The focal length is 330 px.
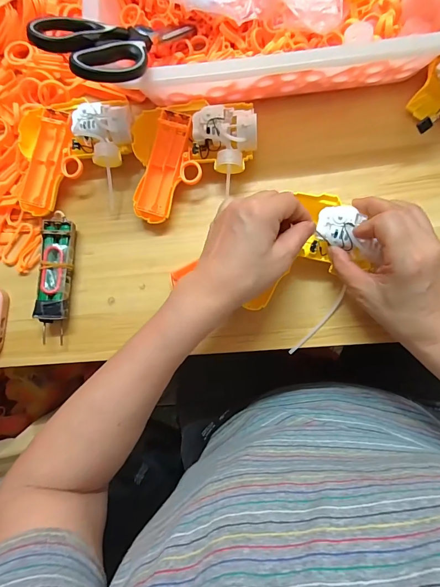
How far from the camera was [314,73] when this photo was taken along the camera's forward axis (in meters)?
0.329

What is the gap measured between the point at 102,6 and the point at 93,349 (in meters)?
0.355

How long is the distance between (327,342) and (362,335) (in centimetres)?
3.4

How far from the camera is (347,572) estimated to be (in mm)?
180

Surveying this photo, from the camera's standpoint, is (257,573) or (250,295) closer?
(257,573)

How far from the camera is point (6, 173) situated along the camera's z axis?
1.286 ft

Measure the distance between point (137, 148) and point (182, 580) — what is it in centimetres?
37.3

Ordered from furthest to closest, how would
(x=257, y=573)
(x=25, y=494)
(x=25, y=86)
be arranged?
(x=25, y=86) → (x=25, y=494) → (x=257, y=573)

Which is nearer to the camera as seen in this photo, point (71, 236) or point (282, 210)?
point (282, 210)

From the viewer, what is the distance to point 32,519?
0.232 m

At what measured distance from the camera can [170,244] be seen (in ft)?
1.246

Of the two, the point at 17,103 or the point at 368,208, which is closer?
the point at 368,208

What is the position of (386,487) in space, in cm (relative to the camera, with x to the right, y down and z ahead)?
(11.0, 12.8, 22.0)

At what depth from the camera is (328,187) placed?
1.182 ft

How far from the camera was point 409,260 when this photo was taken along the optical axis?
0.841 ft

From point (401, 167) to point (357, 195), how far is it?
5.0cm

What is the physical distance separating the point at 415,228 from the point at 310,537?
23.6 centimetres

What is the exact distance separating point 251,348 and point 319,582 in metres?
0.202

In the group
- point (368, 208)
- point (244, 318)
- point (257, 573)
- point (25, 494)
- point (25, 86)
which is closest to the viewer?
point (257, 573)

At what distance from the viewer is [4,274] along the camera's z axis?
0.399 metres

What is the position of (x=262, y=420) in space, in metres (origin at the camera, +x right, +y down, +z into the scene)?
(0.047, 0.140, 0.369)

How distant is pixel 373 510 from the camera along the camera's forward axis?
208mm

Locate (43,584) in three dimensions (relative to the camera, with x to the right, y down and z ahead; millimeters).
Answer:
(-101, 166, 190)
